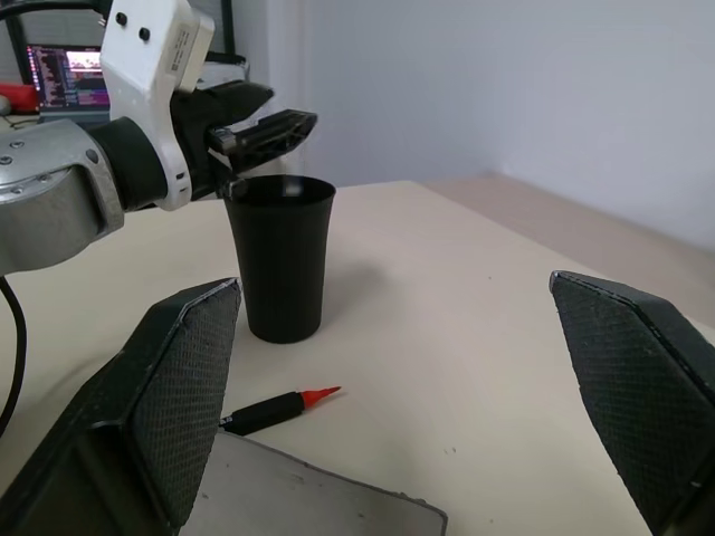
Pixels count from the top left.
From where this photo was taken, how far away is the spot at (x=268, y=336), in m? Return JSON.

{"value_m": 0.332}

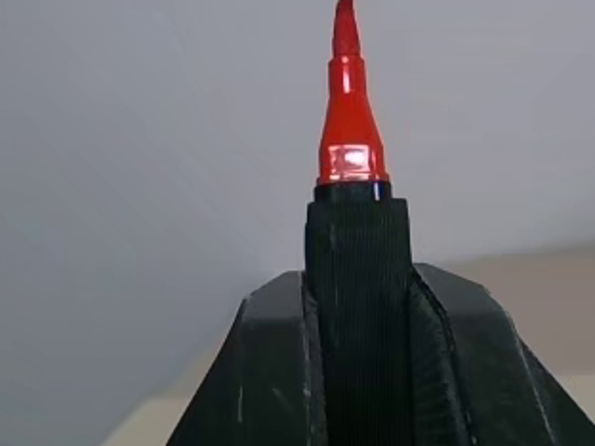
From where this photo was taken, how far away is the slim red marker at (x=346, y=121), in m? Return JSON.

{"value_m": 0.108}

